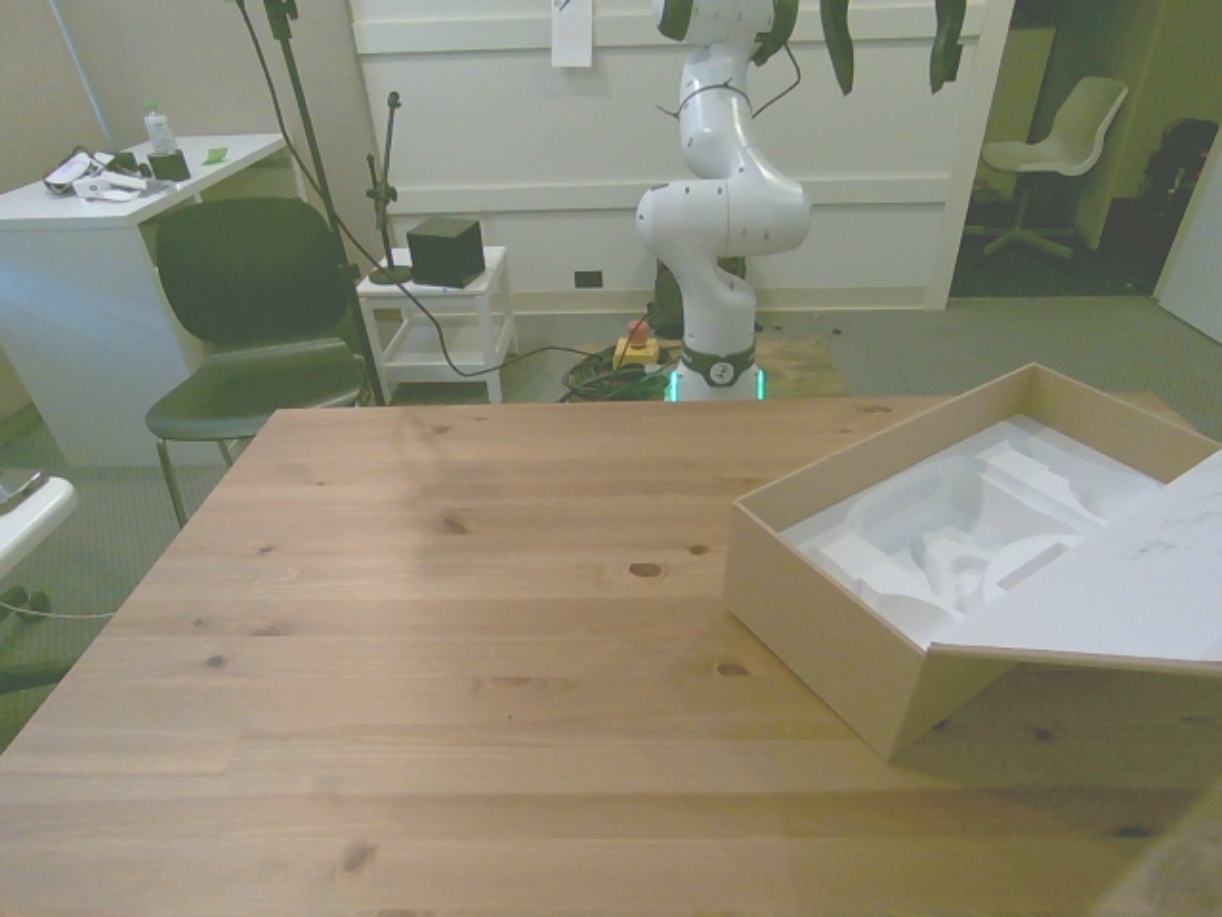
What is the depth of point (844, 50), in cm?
66.1
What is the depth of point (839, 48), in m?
0.66
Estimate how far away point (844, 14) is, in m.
0.66
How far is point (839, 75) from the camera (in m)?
0.68
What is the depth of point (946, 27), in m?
0.67
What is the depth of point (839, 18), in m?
0.66
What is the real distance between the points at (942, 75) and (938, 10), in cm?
5.6
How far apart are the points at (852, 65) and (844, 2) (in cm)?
5.2
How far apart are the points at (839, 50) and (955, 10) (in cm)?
11.0
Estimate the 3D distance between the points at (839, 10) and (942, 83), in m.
0.12
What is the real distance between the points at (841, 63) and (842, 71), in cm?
0.7
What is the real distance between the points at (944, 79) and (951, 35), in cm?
3.7
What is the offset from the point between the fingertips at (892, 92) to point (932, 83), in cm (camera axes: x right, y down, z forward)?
3.8, -1.1, 0.4
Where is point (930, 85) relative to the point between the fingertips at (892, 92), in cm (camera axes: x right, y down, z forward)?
3.8, -1.1, 0.7
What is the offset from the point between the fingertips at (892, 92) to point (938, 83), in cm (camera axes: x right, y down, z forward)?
4.0, -0.6, -0.5
